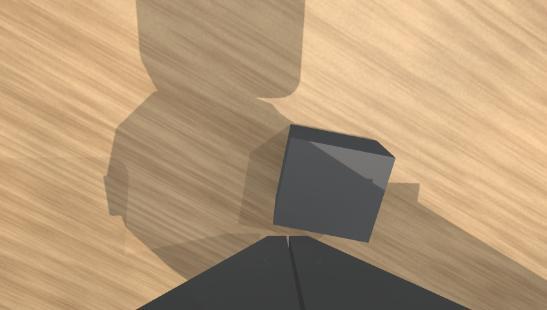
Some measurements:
Only counting the approach direction, the point at (26,182) is forward of the fingertip plane by 3 cm.
From the hand's current position, the block is to the right.
To line the gripper up with the point at (28,252), it should move 10 cm to the left and 2 cm down.
The TCP must translate sideways to align with the point at (126,70), by 5 cm to the left.
Looking through the wrist camera, the vertical separation between the gripper's forward line and the block is 2 cm up.
From the hand's current position, the point at (26,182) is to the left.
